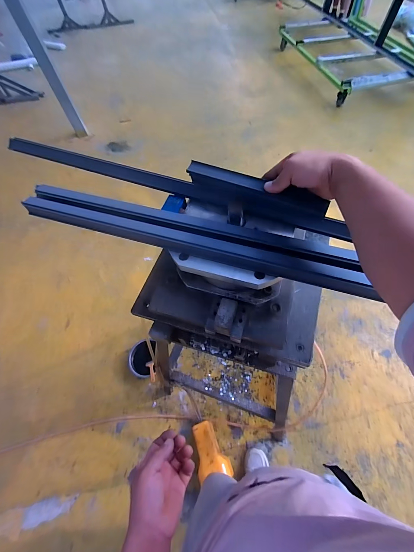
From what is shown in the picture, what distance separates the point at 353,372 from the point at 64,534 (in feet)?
4.917

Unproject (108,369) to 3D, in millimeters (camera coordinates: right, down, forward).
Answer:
(-538, 510, 1512)

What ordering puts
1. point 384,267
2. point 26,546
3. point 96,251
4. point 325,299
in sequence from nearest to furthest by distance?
point 384,267 → point 26,546 → point 325,299 → point 96,251

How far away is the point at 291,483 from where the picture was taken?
389mm

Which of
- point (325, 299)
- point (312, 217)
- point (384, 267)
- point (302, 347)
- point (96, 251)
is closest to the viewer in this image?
point (384, 267)

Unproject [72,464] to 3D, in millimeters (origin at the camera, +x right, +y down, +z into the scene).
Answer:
(-631, 891, 1333)

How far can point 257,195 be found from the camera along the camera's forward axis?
1.521 feet

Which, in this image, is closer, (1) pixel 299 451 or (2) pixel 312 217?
(2) pixel 312 217

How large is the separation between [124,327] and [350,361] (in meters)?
1.302

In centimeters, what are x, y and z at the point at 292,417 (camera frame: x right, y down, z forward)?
(42.6, 69.2, 130.7)

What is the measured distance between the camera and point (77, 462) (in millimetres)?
1334

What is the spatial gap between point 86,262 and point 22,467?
115.1cm

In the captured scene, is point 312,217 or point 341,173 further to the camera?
point 312,217

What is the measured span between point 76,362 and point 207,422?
0.802m

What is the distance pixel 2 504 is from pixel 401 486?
5.771 feet

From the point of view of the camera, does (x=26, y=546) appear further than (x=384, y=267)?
Yes

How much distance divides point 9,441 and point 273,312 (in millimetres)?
1587

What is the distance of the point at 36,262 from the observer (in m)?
2.004

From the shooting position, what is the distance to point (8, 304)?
178.8cm

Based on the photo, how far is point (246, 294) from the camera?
1.709ft

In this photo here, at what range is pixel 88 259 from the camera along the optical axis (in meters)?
1.919

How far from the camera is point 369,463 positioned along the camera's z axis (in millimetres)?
1186

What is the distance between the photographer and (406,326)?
272mm
